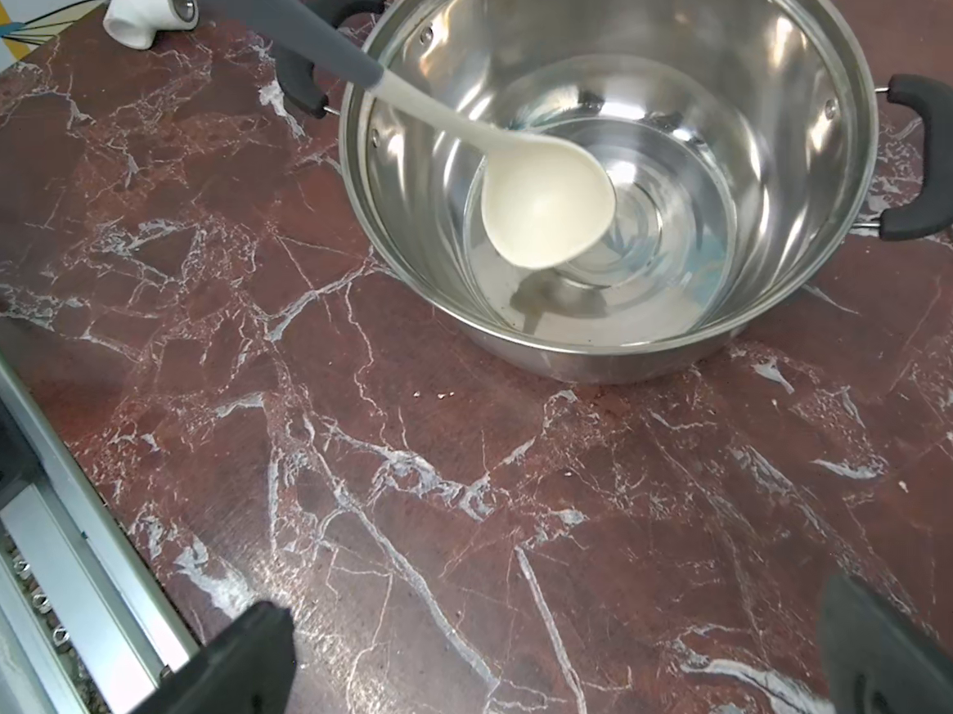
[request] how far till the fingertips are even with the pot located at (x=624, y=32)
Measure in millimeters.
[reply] 331
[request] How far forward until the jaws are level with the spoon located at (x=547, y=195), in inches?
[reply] 10
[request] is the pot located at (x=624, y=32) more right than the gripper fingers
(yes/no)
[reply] yes
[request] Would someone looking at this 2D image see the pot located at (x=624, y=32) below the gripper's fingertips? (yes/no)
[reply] no
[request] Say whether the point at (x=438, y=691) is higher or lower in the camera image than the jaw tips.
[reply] lower
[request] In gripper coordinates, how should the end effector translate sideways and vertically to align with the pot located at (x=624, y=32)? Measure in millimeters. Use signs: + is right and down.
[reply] (43, -68)
